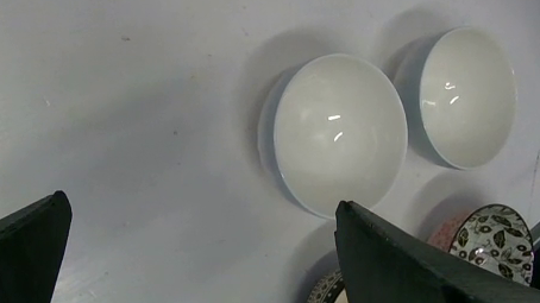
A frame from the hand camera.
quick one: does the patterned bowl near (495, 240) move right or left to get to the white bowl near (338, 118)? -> left
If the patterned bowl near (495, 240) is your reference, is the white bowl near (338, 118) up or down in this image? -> up
